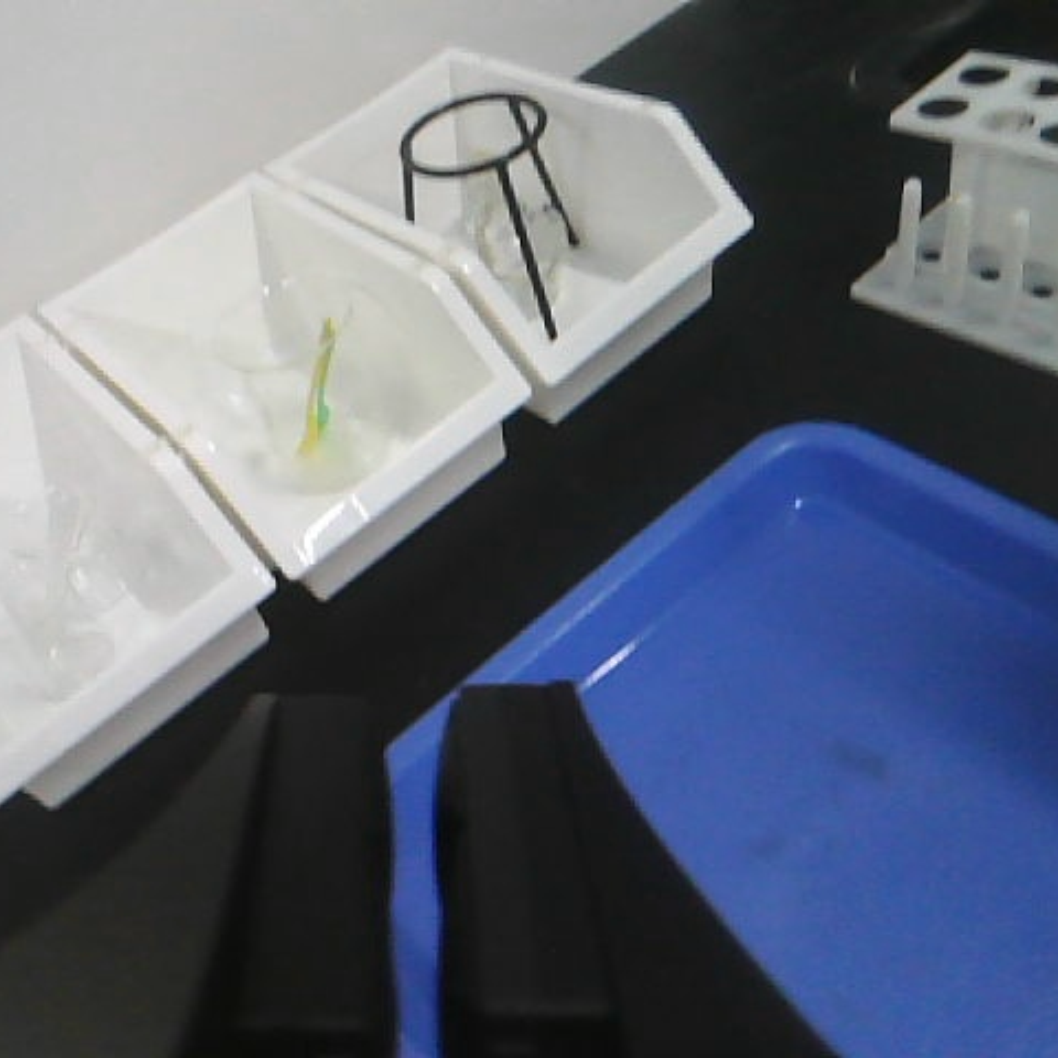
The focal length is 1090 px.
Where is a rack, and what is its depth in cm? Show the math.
Pixel: (1017, 186)
Opposite edges: (994, 350), (1024, 59)
Size in the image = √((1024 - 994)² + (350 - 59)²) = 293 px
Physical size ≈ 14.5 cm
Distance = focal length · physical size / size in the image = 1090 · 14.5 / 293 = 53.9 cm
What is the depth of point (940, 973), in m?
0.369
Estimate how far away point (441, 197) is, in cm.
65.3
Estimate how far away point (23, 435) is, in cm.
64.1
